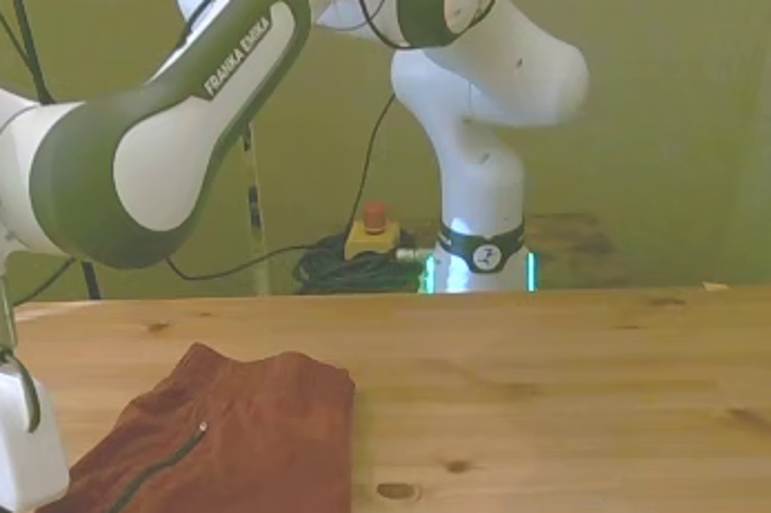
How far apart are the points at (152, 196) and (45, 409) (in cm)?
13.6
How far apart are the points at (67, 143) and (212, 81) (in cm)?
10.5
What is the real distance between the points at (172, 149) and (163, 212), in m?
0.037
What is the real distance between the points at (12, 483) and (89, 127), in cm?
20.2
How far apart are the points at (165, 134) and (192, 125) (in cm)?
2.5
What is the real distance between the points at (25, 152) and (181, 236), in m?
0.101
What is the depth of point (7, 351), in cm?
47.9
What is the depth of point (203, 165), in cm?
52.2
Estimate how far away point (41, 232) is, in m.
0.513
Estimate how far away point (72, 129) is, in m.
0.473
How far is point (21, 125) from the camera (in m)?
0.524
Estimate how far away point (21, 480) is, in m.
0.484
